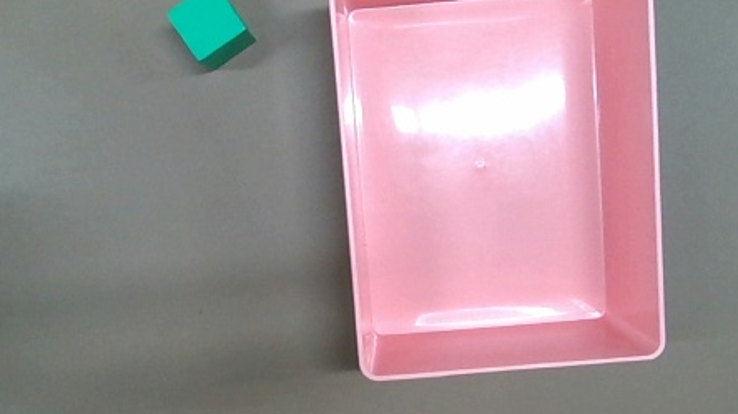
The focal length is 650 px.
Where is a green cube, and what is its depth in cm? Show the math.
Position in the image: (206, 19)
Opposite edges: (187, 43), (235, 10)
Span in pixels = sqrt((235 - 187)**2 + (43 - 10)**2) = 58 px
Actual span ~ 4.8 cm
Distance = focal length * actual span / span in pixels = 650 * 4.8 / 58 = 53.8 cm
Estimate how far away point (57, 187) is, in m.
0.59
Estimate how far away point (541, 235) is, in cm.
58.8
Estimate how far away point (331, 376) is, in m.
0.61
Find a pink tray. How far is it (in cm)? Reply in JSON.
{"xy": [497, 69], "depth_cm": 57.1}
